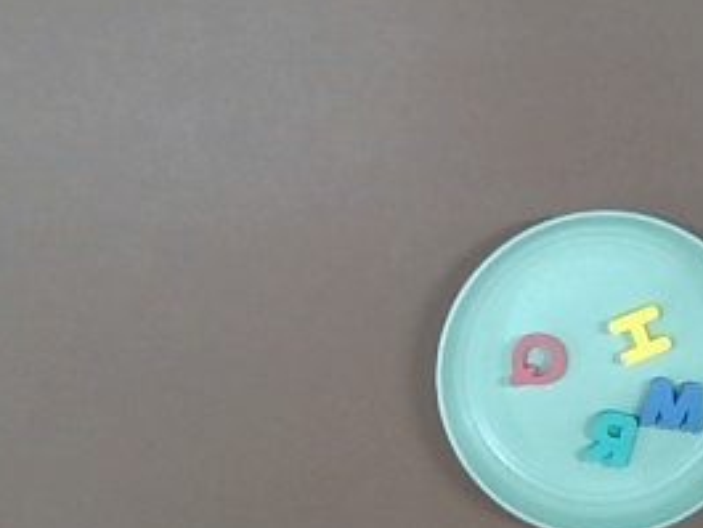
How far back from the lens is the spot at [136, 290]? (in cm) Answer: Seen from the camera, the spot at [136, 290] lies at a depth of 66.0 centimetres.
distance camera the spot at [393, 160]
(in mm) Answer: Measured from the camera, the spot at [393, 160] is 631 millimetres away.
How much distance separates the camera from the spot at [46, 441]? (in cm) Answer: From the lens, the spot at [46, 441] is about 67.7 centimetres away.
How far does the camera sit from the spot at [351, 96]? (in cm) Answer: The spot at [351, 96] has a depth from the camera of 63.1 centimetres.
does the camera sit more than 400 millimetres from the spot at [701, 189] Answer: Yes.
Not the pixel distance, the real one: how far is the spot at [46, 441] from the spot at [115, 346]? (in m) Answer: Between the spot at [46, 441] and the spot at [115, 346], the distance is 0.077 metres.
